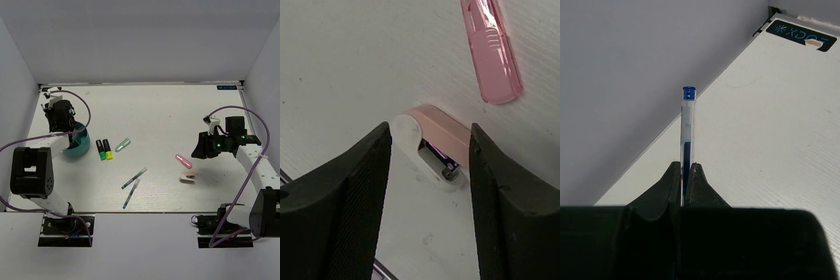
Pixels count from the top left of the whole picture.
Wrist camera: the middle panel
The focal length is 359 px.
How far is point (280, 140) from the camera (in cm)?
35.2
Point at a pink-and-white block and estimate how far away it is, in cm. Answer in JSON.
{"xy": [438, 131], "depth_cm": 24.2}
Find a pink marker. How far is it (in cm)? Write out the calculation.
Location: (488, 50)
Edge pixels: (469, 43), (506, 34)
Span in pixels = √((506 − 469)² + (43 − 34)²) = 38 px
Actual span ≈ 2.5 cm
Distance from the camera = focal length × actual span ÷ span in pixels = 359 × 2.5 ÷ 38 = 23.6 cm
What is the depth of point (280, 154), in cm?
35.6
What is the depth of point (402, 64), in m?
0.273
